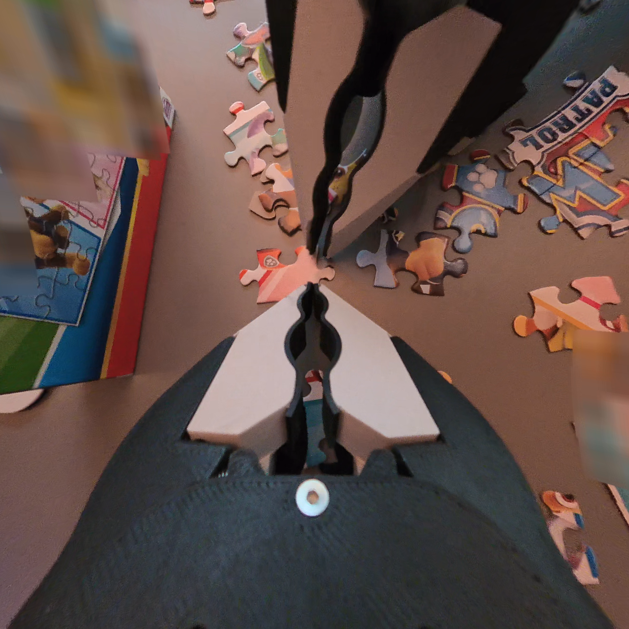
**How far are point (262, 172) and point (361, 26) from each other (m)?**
0.096 meters.

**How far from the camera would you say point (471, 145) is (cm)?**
15.2 centimeters.

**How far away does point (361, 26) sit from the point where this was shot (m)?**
0.083 meters.

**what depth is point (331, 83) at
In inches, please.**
3.7 inches.

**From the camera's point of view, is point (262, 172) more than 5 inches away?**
Yep.

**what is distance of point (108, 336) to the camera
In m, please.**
0.143 meters.

